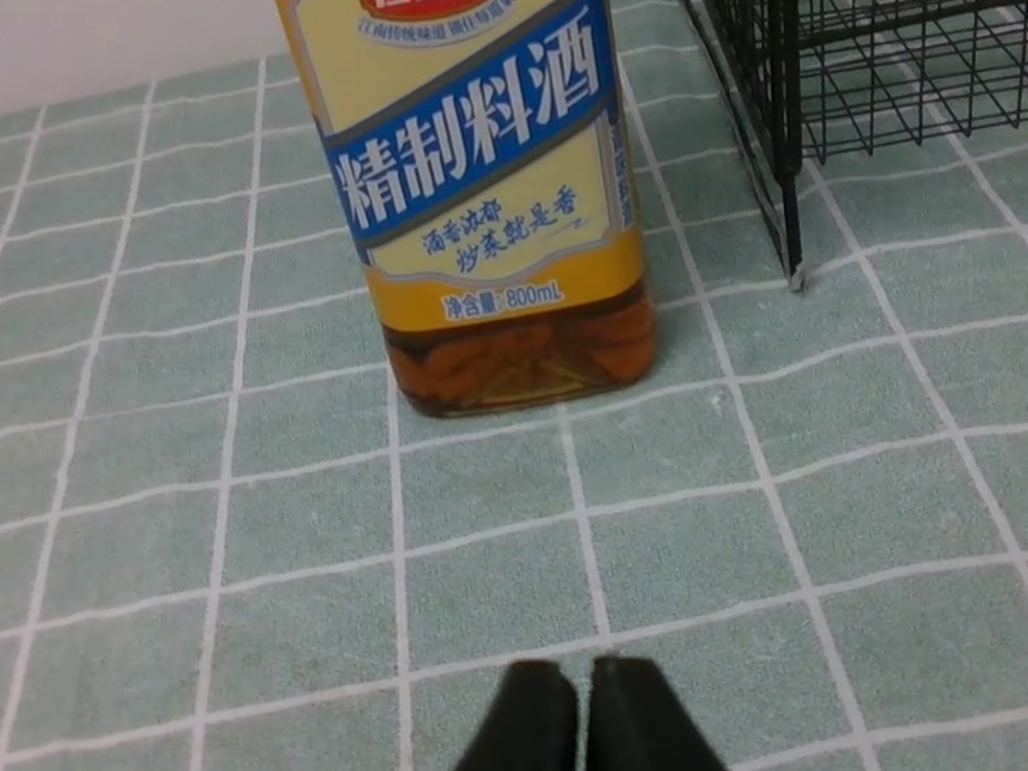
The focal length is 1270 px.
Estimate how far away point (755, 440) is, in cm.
33.3
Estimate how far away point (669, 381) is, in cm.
35.6
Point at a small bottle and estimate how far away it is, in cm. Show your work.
Position in the image: (443, 6)
Edges: (328, 168), (623, 126)
Size in the image = √((623 − 328)² + (168 − 126)²) = 298 px
Real size ≈ 7.2 cm
Depth = focal length × real size / size in the image = 1270 × 7.2 / 298 = 30.7 cm
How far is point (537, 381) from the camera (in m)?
0.352
